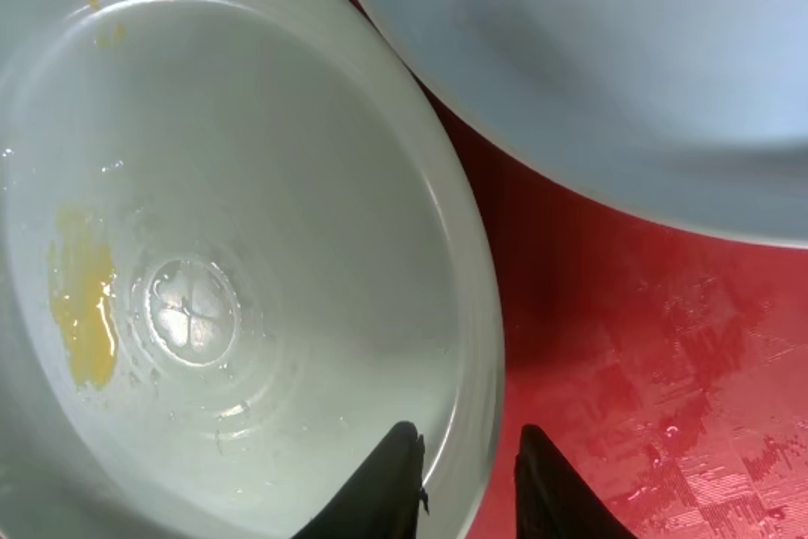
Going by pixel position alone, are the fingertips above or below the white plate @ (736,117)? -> below
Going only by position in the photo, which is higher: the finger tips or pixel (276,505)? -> the finger tips
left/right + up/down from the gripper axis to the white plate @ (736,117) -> 2.0 inches to the right / 2.3 inches up
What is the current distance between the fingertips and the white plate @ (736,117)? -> 3.2 inches
